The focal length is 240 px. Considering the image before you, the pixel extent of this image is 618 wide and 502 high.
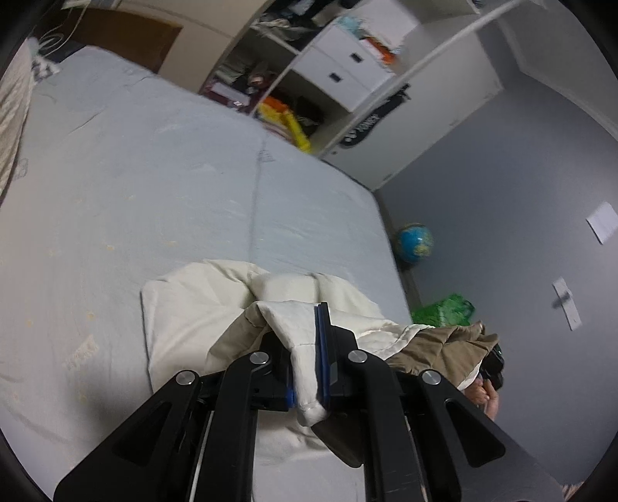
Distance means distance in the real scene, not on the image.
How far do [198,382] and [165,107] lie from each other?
0.705m

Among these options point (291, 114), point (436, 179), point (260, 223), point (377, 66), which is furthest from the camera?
point (436, 179)

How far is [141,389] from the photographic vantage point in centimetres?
19.9

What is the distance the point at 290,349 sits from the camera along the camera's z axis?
0.086 m

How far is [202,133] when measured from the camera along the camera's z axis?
52.0cm

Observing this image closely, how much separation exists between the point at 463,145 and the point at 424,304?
1496 mm

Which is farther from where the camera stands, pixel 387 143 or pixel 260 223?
pixel 387 143

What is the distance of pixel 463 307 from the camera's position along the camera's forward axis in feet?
4.230

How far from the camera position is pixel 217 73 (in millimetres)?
1058

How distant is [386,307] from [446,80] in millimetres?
2010

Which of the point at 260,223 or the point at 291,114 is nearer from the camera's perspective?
the point at 260,223

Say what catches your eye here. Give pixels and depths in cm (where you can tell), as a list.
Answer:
- pale grey bed (154, 192): 35.5 cm
- cream padded jacket (185, 320): 24.9 cm
- globe (415, 243): 150.4 cm
- pillow (11, 116)
- open wardrobe (309, 77): 103.8 cm
- green bag (444, 310): 131.4 cm

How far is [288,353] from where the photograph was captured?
8.7 cm

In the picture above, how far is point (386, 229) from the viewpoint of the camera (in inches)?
82.15

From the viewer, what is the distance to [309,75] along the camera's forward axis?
3.379ft

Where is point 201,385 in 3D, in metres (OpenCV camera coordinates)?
(-0.039, 0.048, 0.069)

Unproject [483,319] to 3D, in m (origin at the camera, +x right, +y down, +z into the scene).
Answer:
(1.199, 0.458, 1.253)

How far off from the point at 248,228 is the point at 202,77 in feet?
3.447
